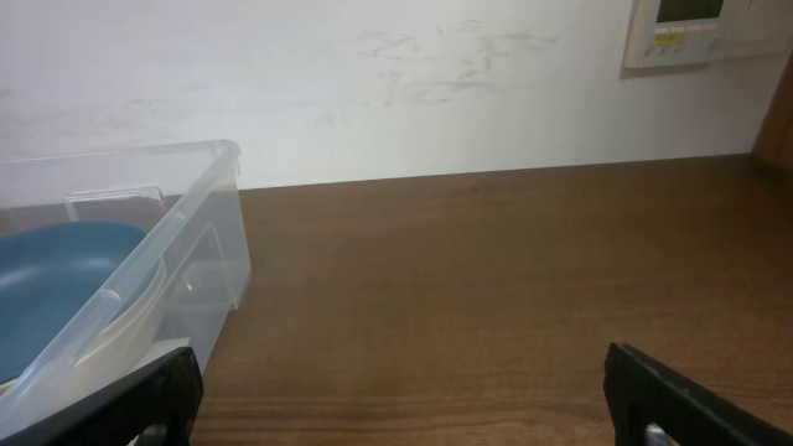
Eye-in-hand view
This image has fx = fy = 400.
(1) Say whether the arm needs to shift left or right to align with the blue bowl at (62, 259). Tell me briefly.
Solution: From what I can see, left.
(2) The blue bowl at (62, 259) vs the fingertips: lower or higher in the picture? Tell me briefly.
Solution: In the picture, the blue bowl at (62, 259) appears higher than the fingertips.
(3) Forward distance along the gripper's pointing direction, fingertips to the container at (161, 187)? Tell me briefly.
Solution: Looks like 301 mm.
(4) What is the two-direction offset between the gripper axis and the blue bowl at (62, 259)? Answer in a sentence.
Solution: Shift 318 mm left and 120 mm down.
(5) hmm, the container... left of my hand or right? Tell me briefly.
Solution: From what I can see, left.
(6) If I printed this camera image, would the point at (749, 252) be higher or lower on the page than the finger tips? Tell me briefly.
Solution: In the camera image, the point at (749, 252) appears higher than the finger tips.
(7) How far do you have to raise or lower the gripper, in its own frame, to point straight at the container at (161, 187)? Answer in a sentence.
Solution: Go 62 mm down.
